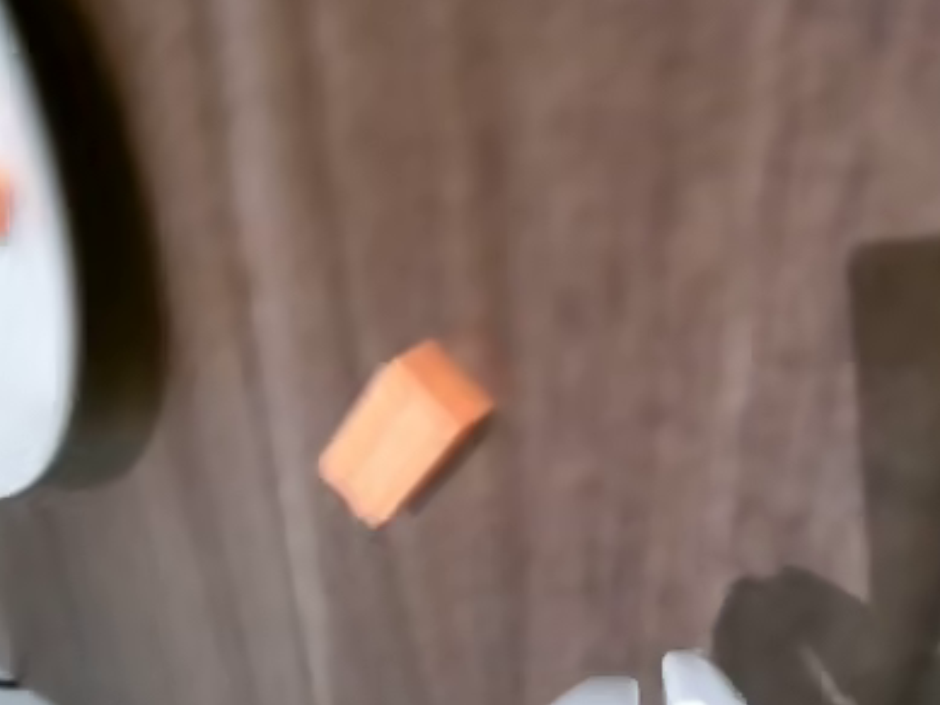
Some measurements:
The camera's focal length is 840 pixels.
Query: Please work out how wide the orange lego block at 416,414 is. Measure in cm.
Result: 1.9 cm.
